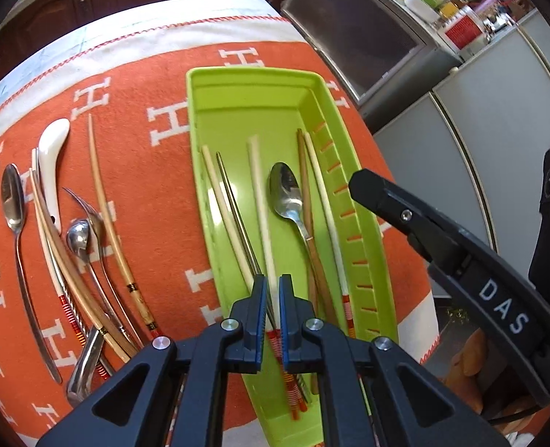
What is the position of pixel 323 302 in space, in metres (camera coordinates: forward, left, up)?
(0.173, -0.040, -0.065)

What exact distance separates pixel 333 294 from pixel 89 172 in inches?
9.19

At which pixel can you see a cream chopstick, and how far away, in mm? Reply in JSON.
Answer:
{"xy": [221, 205], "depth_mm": 163}

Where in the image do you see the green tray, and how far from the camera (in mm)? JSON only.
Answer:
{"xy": [243, 99], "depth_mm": 178}

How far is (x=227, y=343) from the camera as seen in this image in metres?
0.071

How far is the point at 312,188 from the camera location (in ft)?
0.634

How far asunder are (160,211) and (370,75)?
2.098ft

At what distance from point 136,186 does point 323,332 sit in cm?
16.3

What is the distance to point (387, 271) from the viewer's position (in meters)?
0.146

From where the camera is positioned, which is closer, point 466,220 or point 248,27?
point 248,27

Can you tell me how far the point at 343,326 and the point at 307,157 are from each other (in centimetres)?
15.6

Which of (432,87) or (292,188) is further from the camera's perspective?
(432,87)

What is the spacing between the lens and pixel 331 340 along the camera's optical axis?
0.068 m

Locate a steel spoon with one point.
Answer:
(12, 201)

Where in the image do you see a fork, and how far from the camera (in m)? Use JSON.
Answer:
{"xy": [96, 223], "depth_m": 0.133}

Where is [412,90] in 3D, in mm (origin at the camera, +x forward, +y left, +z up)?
(441, -373, 357)

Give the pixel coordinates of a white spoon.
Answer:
[51,154]

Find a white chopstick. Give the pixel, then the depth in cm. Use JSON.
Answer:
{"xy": [260, 194], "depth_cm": 17.5}

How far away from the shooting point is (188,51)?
187mm

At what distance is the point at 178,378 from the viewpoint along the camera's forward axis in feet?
0.196

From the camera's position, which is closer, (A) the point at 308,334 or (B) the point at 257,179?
(A) the point at 308,334

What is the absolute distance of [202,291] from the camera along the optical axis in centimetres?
15.2

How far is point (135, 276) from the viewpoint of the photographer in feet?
0.453
